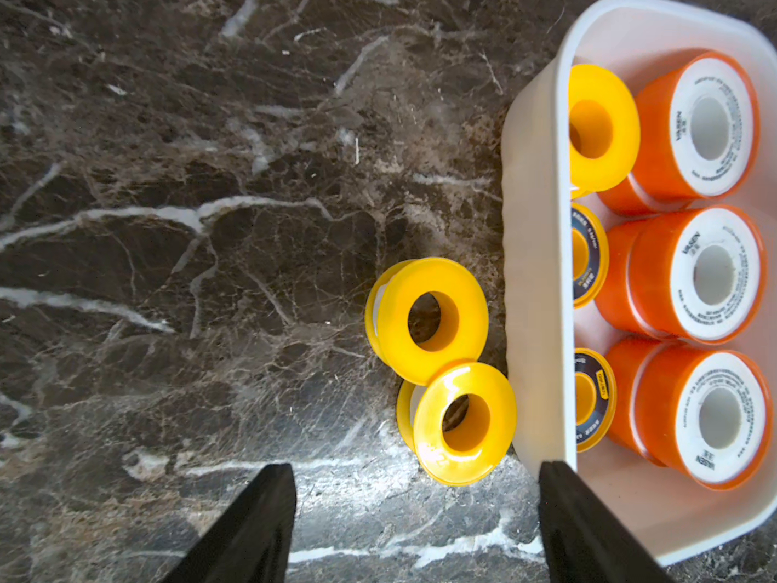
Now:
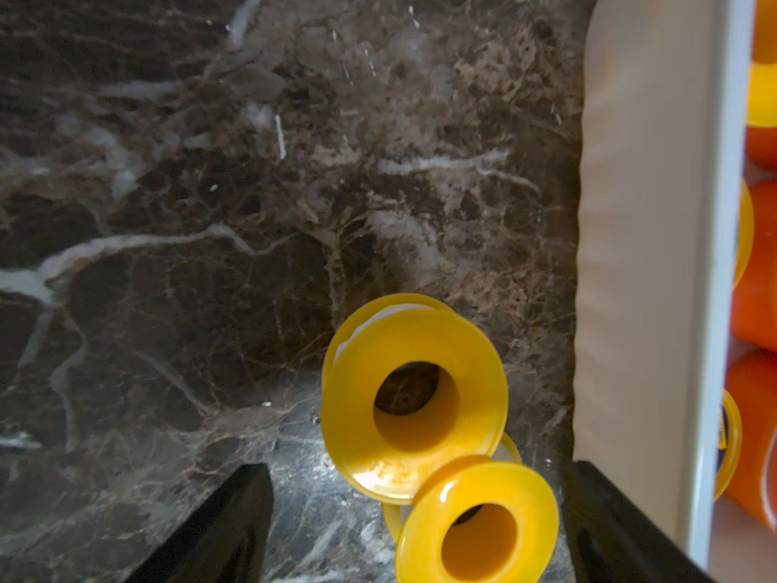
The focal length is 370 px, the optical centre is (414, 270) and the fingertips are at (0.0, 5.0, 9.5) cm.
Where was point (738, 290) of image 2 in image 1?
[606, 292]
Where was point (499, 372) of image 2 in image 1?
[484, 308]
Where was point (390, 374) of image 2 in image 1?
[418, 298]
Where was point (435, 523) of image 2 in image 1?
[440, 401]
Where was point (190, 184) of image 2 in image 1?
[300, 171]
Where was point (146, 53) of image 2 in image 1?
[286, 91]
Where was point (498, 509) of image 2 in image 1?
[477, 400]
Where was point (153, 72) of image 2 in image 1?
[288, 102]
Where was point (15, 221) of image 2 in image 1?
[189, 177]
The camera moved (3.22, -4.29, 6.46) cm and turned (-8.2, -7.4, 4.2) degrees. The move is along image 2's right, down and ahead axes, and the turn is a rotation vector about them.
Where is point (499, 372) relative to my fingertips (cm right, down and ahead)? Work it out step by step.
In image 1: (484, 308)
Lens distortion: small
Without the rotation = (484, 308) rotated by (8.2, 7.4, -4.2) degrees = (535, 248)
Disparity in y = 248 - 372 = -124 px
Pixels from centre = 248 - 270 = -22 px
Depth = (focal length × move down - pixels from centre × move ahead) / disparity = (370 × (-4.29) - (-22) × 6.46) / (-124) = (-1587.3 - (-142.12)) / (-124) = -1445.18 / (-124) = 11.7 cm
Right of the camera ≈ 2.7 cm
Down from the camera ≈ 3.0 cm
Offset = (right, down, depth) - fingertips = (2.7, 3.0, 11.7) - (0.0, 5.0, 9.5) = (2.7, -2.0, 2.2) cm
Is that point where the fingertips would close? no
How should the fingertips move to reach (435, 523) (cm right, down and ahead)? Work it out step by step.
In image 1: (440, 401)
Lens distortion: small
Without the rotation = (440, 401) rotated by (8.2, 7.4, -4.2) degrees = (494, 342)
Disparity in y = 342 - 523 = -181 px
Pixels from centre = 342 - 270 = 72 px
Depth = (focal length × move down - pixels from centre × move ahead) / disparity = (370 × (-4.29) - 72 × 6.46) / (-181) = (-1587.3 - 465.12) / (-181) = -2052.42 / (-181) = 11.3 cm
Right of the camera ≈ 0.7 cm
Down from the camera ≈ 7.2 cm
Offset = (right, down, depth) - fingertips = (0.7, 7.2, 11.3) - (0.0, 5.0, 9.5) = (0.7, 2.2, 1.8) cm
Is that point where the fingertips would close? no
